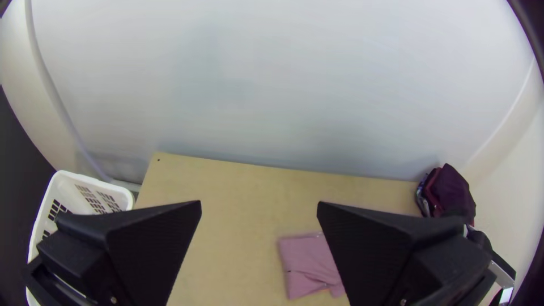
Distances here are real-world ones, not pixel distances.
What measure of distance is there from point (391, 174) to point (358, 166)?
207 millimetres

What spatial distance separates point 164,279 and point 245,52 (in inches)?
15.03

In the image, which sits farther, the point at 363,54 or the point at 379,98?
the point at 379,98

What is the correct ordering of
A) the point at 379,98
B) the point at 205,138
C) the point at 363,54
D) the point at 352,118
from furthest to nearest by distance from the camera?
the point at 205,138
the point at 352,118
the point at 379,98
the point at 363,54

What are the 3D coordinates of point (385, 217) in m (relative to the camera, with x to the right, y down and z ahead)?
(0.048, 0.023, 0.060)

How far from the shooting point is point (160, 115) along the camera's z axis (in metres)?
0.48

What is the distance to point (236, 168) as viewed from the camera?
536 millimetres

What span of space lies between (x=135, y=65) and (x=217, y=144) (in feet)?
1.05

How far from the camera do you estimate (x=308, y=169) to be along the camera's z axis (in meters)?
0.65

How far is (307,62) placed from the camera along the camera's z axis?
0.36 m

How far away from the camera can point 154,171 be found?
49.0 centimetres

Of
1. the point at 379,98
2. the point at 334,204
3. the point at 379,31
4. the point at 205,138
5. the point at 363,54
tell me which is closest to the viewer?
the point at 334,204

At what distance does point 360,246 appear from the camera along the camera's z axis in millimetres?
64

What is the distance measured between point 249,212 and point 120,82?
0.47m

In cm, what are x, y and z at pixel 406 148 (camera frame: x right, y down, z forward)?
(52.7, -3.0, 54.9)

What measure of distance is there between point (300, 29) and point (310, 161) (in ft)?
1.34

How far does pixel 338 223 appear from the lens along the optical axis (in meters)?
0.08

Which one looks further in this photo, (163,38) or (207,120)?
(207,120)

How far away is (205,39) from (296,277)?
0.54 meters

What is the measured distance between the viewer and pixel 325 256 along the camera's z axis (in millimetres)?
411

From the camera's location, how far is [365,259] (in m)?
0.06

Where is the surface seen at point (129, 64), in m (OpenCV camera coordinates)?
(-0.298, -0.214, 0.343)
